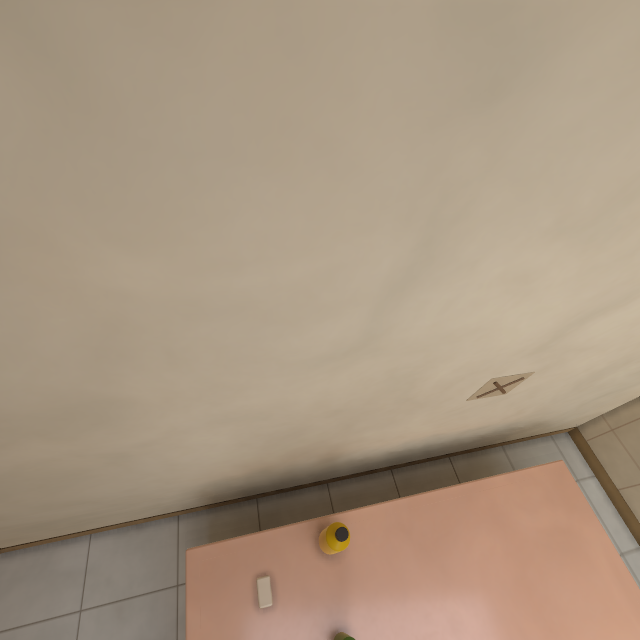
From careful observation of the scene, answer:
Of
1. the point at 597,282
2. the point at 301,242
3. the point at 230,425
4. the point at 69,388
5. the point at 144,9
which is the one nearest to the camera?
the point at 144,9

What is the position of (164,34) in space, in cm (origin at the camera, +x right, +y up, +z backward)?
(-12.4, 22.8, -27.7)

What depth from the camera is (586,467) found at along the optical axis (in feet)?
7.493

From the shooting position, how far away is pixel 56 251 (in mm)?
412

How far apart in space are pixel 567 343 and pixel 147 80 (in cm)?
118.6

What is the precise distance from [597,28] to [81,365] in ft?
2.696

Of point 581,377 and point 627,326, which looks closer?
point 627,326

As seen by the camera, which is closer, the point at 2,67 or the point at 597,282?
the point at 2,67

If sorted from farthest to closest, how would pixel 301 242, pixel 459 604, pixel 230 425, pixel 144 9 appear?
pixel 459 604 → pixel 230 425 → pixel 301 242 → pixel 144 9

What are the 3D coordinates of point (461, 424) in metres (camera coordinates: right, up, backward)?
(0.640, -0.473, -1.571)

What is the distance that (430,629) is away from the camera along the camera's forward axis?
1258mm

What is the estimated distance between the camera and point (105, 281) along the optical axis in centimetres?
46.5

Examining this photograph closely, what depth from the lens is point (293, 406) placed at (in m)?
0.962

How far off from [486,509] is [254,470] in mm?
1034

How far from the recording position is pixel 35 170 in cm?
33.6

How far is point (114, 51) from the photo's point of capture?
10.97 inches

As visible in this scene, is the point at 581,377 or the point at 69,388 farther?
the point at 581,377

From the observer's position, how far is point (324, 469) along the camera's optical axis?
169.9 centimetres

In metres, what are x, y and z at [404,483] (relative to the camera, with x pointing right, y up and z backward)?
(0.499, -0.966, -2.052)

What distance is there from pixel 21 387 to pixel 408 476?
6.509 ft

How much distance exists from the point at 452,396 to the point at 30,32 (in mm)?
1260

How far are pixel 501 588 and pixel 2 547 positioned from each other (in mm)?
2125

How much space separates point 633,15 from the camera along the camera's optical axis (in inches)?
13.48
